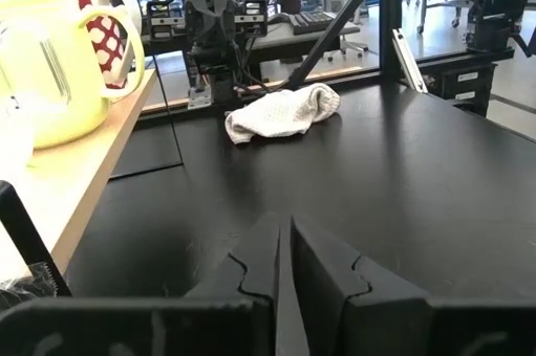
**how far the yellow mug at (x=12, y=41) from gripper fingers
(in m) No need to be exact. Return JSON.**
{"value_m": 0.14}

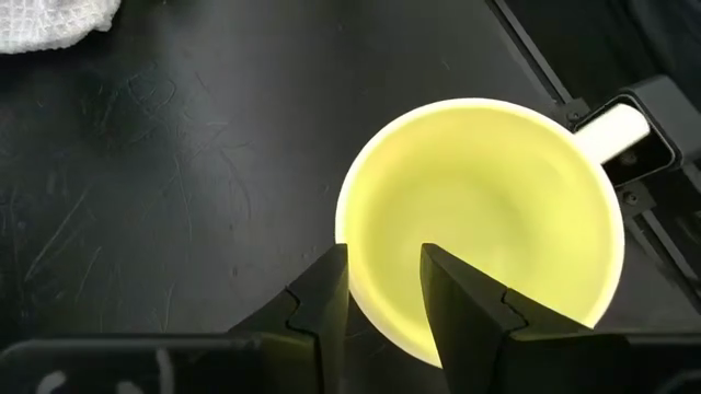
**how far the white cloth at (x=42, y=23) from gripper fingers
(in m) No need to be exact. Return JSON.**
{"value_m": 0.27}

